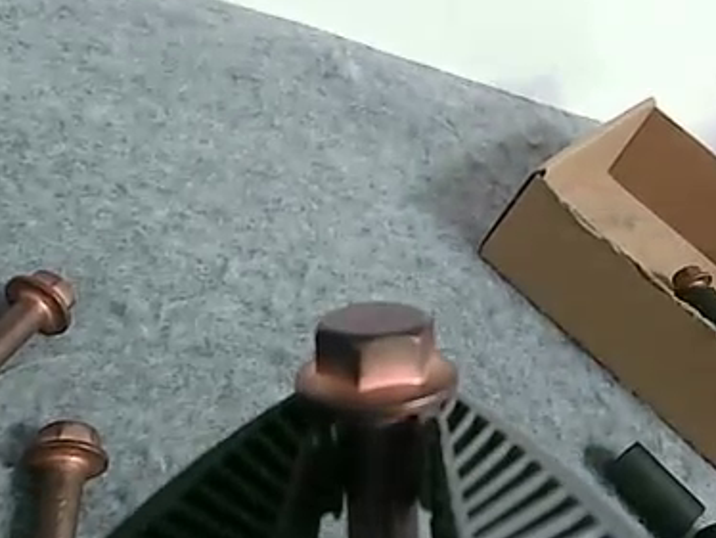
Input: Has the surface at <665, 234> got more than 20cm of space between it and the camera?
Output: Yes
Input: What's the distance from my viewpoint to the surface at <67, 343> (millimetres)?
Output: Roughly 262mm
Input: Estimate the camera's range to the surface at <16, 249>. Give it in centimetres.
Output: Roughly 27.8cm
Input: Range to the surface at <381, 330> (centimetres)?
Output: Roughly 10.6cm
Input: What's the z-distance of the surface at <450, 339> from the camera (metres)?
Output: Roughly 0.336m
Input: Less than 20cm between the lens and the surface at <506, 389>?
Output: No
